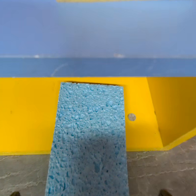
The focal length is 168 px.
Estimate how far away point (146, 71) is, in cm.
7.2
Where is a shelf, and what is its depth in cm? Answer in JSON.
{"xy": [19, 116], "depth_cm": 19.5}
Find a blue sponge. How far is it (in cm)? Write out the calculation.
Pixel: (87, 142)
Endpoints: (52, 143), (126, 147)
Apparent span = √((126 − 52)² + (147 − 143)²) = 74 px
Actual span ≈ 7.5 cm
Distance from the camera = focal length × actual span ÷ apparent span = 168 × 7.5 ÷ 74 = 17.0 cm
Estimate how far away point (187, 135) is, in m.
0.154
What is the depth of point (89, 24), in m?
0.073
